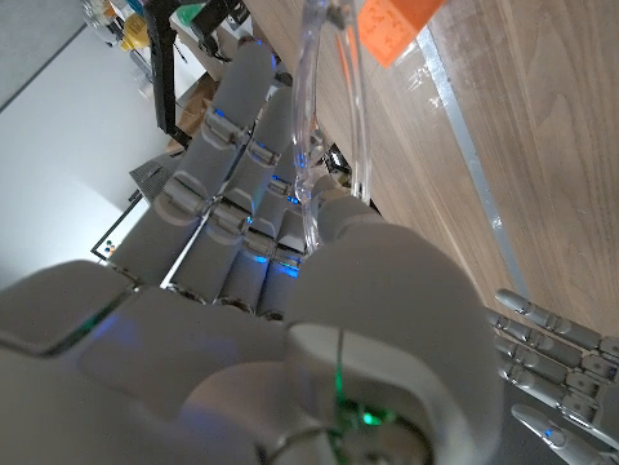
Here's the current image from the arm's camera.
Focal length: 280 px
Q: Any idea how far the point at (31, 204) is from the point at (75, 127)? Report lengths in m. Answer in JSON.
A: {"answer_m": 0.514}
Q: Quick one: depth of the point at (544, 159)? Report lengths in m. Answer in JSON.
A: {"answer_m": 0.343}
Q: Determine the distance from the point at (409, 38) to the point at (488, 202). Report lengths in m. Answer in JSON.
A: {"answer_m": 0.274}
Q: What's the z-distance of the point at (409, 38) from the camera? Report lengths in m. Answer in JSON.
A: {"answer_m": 0.271}
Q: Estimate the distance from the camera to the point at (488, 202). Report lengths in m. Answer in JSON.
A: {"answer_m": 0.448}
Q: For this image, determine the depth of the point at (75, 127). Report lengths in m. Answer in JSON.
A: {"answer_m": 1.656}
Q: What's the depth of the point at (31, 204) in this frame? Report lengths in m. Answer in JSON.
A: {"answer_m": 1.596}
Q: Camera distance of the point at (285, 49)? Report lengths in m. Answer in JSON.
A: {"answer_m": 0.479}
